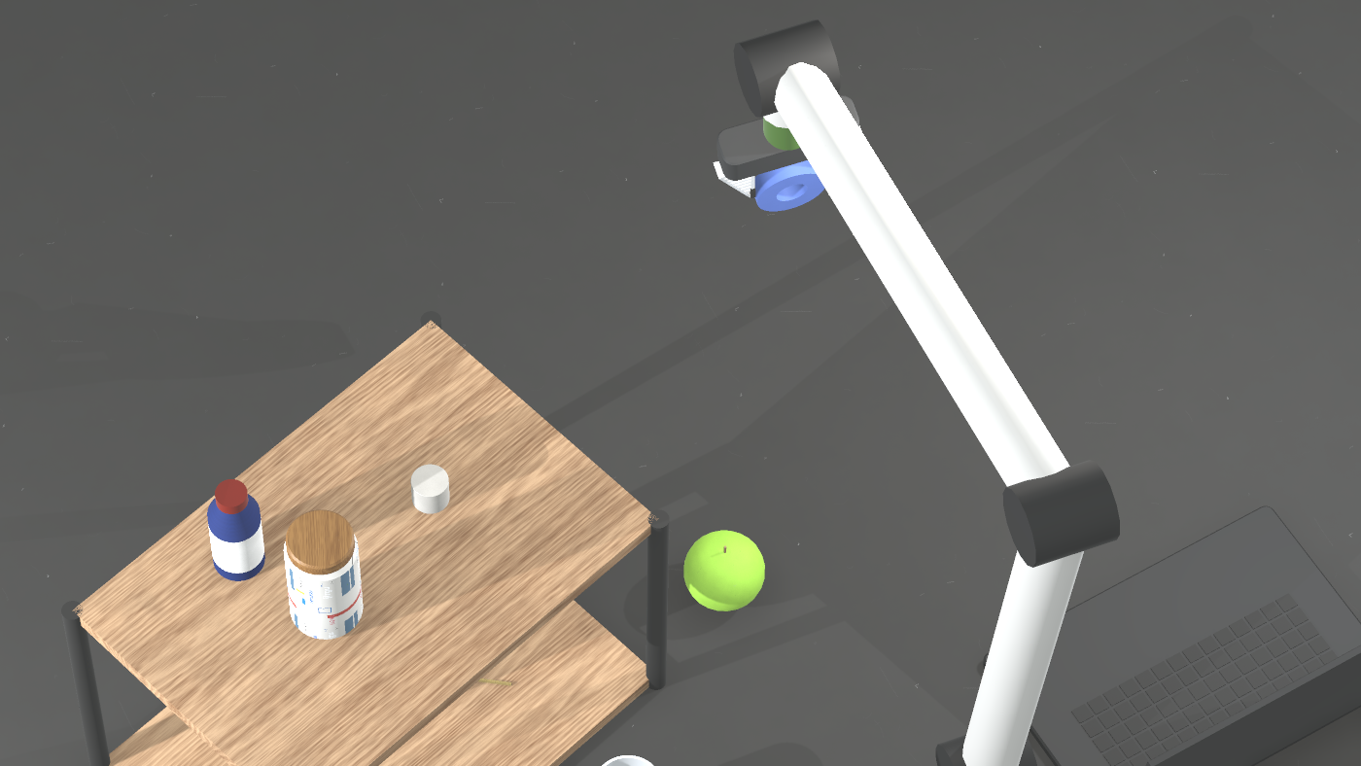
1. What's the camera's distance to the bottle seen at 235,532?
4.68 m
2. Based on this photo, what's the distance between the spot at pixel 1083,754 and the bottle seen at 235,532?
0.90 m
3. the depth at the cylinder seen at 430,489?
4.77 m
